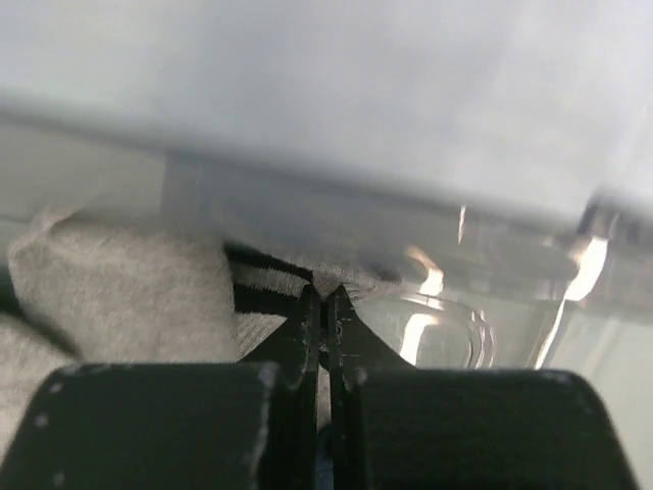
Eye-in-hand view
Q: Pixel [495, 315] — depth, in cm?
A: Roughly 17.1cm.
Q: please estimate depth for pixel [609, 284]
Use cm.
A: Depth: 16.7cm.
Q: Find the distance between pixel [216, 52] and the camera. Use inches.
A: 5.2in or so.
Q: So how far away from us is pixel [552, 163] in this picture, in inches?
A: Roughly 5.8in from the viewpoint.
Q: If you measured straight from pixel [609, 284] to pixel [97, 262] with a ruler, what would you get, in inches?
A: I get 8.0in.
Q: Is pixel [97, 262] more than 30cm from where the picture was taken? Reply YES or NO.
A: NO
